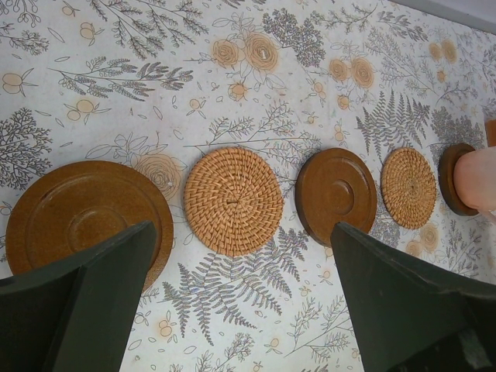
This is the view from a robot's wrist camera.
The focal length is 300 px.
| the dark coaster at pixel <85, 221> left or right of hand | left |
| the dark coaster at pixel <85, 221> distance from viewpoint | 0.218 m |
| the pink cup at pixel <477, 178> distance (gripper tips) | 0.396 m |
